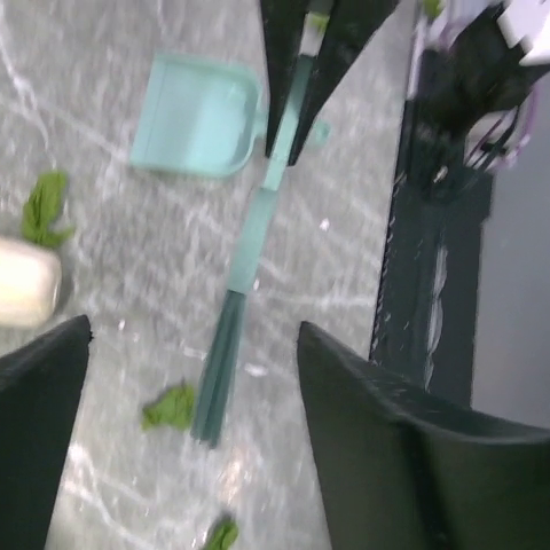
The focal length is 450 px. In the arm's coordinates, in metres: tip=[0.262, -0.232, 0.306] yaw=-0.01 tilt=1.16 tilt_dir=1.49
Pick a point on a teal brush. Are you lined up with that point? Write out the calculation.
Teal brush: pixel (220, 361)
Where the gripper would land, going straight down: (161, 377)
Offset right in the image ~ 0.017 m
Offset up in the image ~ -0.006 m, ignoring height (the point only appears above the landing spot because of the viewpoint)
Image right, in the arm's axes = (cos(yaw), sin(yaw)) = (cos(-0.01), sin(-0.01)) = (1.000, -0.010)
Image up, in the arm's axes = (-sin(yaw), cos(yaw)) = (0.010, 1.000)
Move = offset right * image right + offset up * image up = 0.017 * (1.000, -0.010) + (-0.006) * (0.010, 1.000) = (0.017, -0.006) m
Target = tip + move = (0.262, -0.232) + (0.017, -0.006) = (0.279, -0.238) m
Length of the move = sqrt(0.017**2 + (-0.006)**2) = 0.018 m
Lined up (within 0.02 m)? 0.018 < 0.02, so yes
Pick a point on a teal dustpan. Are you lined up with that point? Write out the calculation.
Teal dustpan: pixel (203, 117)
Where the gripper would land, going straight down: (161, 377)
Offset right in the image ~ 0.036 m
Offset up in the image ~ 0.285 m
Image right, in the arm's axes = (cos(yaw), sin(yaw)) = (cos(-0.01), sin(-0.01)) = (1.000, -0.010)
Image up, in the arm's axes = (-sin(yaw), cos(yaw)) = (0.010, 1.000)
Move = offset right * image right + offset up * image up = 0.036 * (1.000, -0.010) + 0.285 * (0.010, 1.000) = (0.039, 0.285) m
Target = tip + move = (0.262, -0.232) + (0.039, 0.285) = (0.301, 0.053) m
Length of the move = sqrt(0.039**2 + 0.285**2) = 0.288 m
Lined up (within 0.02 m)? 0.288 >= 0.02, so no
